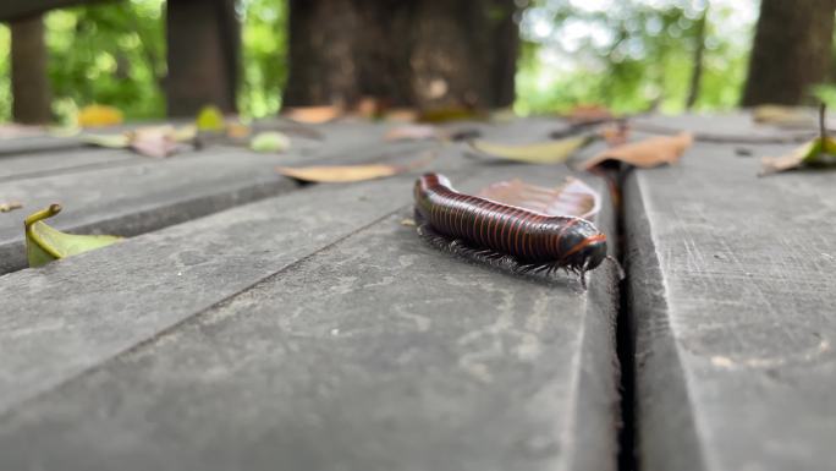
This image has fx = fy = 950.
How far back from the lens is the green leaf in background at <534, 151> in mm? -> 409 millimetres.
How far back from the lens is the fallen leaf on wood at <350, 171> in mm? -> 391 millimetres.
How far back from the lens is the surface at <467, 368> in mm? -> 221 millimetres.
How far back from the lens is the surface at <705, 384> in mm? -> 214 millimetres.
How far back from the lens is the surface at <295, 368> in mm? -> 221 millimetres.
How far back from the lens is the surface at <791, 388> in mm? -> 214 millimetres.
